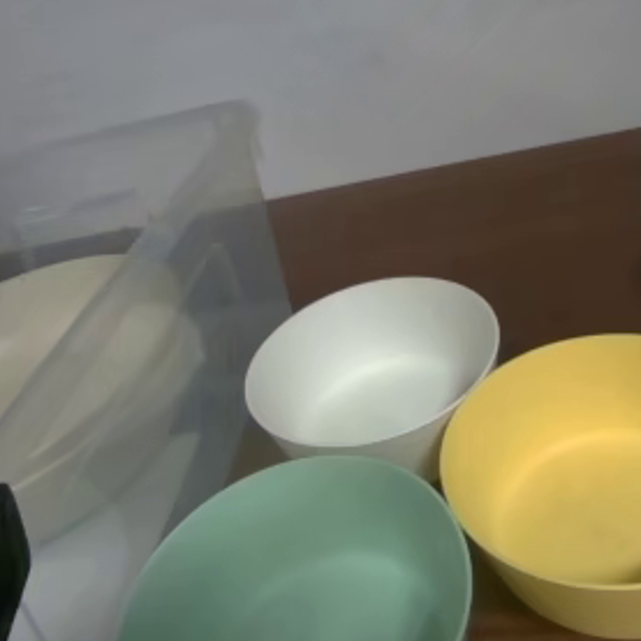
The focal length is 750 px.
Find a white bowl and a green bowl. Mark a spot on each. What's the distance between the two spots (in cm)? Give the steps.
White bowl: at (362, 371), depth ≈ 40.1 cm
Green bowl: at (306, 577), depth ≈ 29.6 cm
Gap across the image ≈ 6.7 cm
Depth gap = 40.1 − 29.6 = 10.5 cm
Straight-line distance = √(gap across the image² + depth gap²) = √(6.7² + 10.5²) = 12.5 cm
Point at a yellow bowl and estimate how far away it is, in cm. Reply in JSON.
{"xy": [619, 447], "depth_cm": 31.6}
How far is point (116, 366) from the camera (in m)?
0.28
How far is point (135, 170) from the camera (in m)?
0.43
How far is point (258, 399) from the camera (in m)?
0.35
